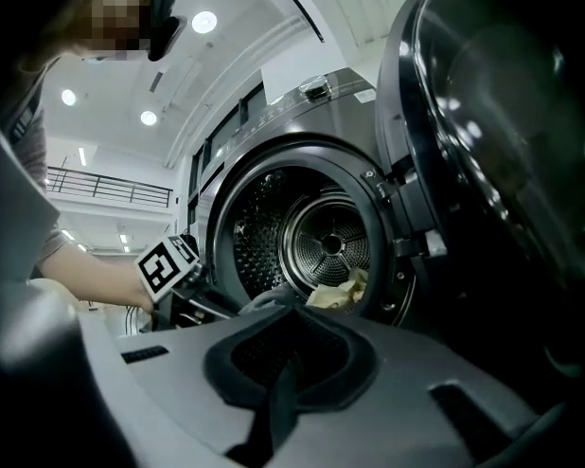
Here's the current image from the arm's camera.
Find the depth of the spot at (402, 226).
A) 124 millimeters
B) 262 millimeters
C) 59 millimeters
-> A
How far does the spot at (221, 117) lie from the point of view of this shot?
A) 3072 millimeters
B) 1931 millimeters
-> A
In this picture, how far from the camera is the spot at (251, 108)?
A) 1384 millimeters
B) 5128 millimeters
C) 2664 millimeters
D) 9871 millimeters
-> C
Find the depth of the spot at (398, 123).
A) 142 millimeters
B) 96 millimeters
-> B
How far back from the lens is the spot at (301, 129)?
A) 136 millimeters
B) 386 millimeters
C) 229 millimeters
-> C
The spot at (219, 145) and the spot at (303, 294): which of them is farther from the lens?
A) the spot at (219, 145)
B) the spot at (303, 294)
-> A
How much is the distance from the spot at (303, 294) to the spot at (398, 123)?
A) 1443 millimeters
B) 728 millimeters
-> B
